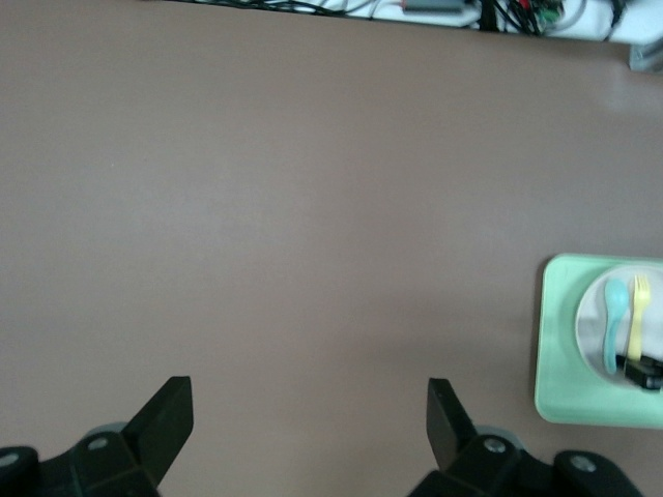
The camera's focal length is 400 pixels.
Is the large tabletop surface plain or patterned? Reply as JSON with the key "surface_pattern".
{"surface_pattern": "plain"}
Say whether pixel <418, 302> is located less than 30 centimetres from the camera that shot this.
Nope
What's the z-distance of the tray located at <554, 342> from the camera? Spell it out.
Sixty-four centimetres
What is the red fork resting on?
The fork is yellow; it's on a plate.
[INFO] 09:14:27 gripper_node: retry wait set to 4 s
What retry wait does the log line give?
The log line gives a retry wait of 4 s.
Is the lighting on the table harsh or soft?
The lighting is soft, with only faint, diffuse reflections on the table.
